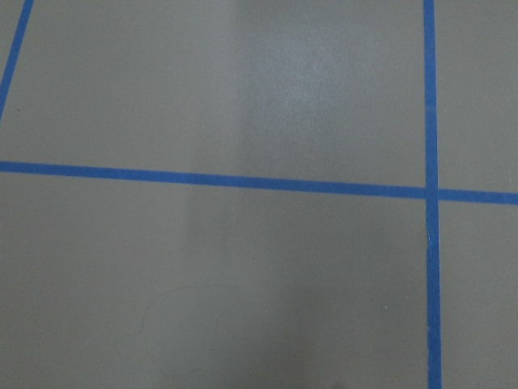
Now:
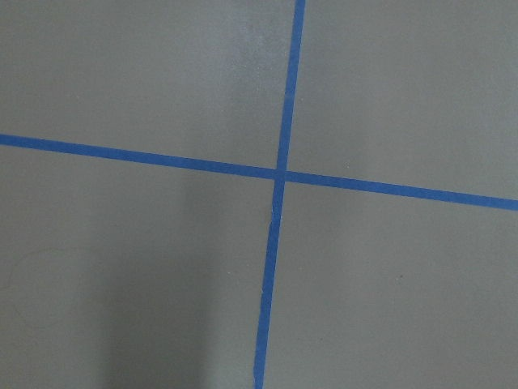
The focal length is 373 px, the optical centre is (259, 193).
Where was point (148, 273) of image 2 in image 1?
[297, 310]
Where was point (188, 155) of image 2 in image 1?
[328, 178]
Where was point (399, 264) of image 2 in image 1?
out of view
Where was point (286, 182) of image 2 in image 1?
[440, 202]
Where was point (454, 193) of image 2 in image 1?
out of view
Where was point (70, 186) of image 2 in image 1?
[207, 218]
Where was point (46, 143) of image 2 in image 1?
[180, 175]
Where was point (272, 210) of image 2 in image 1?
[428, 233]
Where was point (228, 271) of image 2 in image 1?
[386, 305]
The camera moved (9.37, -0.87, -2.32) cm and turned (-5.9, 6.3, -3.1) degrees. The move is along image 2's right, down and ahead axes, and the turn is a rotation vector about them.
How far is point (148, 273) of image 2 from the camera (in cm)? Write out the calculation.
In image 1: (297, 310)
Lens distortion: small
Corrected for the turn = (297, 310) rotated by (5.9, -6.3, 3.1) degrees = (250, 269)
Disparity in x = 250 − 148 = 102 px
Pixels from centre = 250 − 259 = -9 px
Depth = (focal length × move right − pixels from centre × move ahead) / disparity = (373 × 9.37 − (-9) × (-2.32)) / 102 = (3495.01 − 20.88) / 102 = 3474.13 / 102 = 34.1 cm
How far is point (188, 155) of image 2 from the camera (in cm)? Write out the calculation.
In image 1: (328, 178)
Lens distortion: small
Corrected for the turn = (328, 178) rotated by (5.9, -6.3, 3.1) degrees = (288, 142)
Disparity in x = 288 − 188 = 100 px
Pixels from centre = 288 − 259 = 29 px
Depth = (focal length × move right − pixels from centre × move ahead) / disparity = (373 × 9.37 − 29 × (-2.32)) / 100 = (3495.01 − (-67.28)) / 100 = 3562.29 / 100 = 35.6 cm
